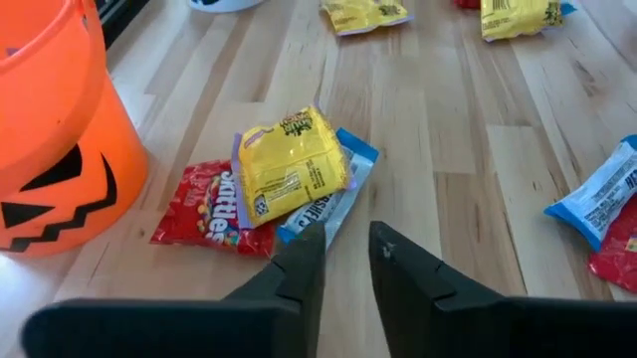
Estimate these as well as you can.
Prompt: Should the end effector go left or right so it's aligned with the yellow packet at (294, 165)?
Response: left

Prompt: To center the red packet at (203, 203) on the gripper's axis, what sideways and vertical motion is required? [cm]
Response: left 8.4cm, down 2.7cm

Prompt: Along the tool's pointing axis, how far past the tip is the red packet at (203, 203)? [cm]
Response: ~9.0cm

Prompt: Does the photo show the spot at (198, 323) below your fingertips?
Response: yes

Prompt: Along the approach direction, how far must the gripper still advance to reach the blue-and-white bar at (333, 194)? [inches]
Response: ~3.2in

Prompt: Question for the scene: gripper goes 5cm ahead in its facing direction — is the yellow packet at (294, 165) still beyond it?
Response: yes

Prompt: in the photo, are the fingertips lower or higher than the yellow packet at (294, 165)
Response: lower

